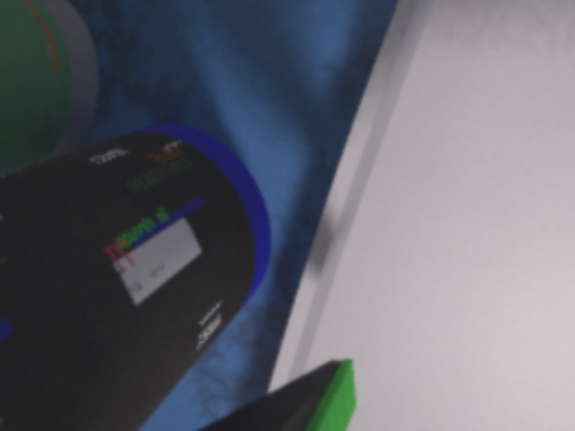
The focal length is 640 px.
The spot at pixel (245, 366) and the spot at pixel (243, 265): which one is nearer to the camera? The spot at pixel (243, 265)
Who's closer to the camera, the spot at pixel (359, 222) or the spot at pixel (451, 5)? The spot at pixel (451, 5)
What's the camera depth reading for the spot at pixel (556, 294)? 17.9 cm
